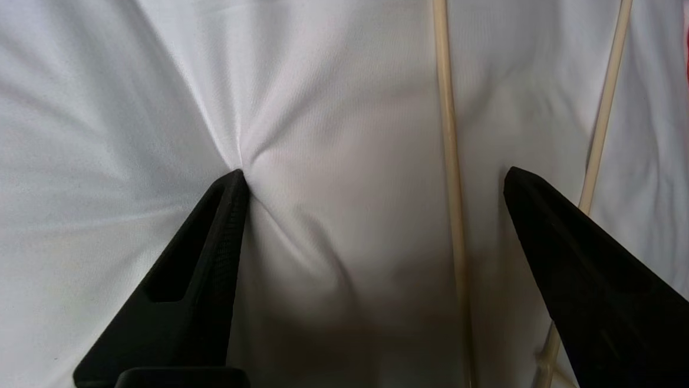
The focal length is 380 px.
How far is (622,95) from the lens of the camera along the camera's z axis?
181 mm

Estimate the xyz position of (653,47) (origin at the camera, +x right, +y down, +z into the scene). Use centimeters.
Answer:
(16.5, -7.8, 20.4)

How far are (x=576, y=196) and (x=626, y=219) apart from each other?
47 mm

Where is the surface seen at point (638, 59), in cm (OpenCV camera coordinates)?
(14.7, -6.7, 19.1)

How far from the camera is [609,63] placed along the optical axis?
0.173 m

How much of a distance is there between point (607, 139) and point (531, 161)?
5.4 centimetres

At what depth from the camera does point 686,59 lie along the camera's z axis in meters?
0.220

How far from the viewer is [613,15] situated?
176mm

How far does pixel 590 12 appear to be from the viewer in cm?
16.3

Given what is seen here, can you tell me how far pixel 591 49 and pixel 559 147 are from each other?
47mm

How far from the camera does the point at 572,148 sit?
0.158m

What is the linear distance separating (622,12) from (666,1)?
0.058 metres

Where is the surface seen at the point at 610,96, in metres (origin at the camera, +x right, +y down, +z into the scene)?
(0.121, -0.045, 0.174)

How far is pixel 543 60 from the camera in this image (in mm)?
147

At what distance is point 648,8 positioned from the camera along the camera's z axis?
0.201m

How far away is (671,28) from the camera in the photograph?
0.216 metres
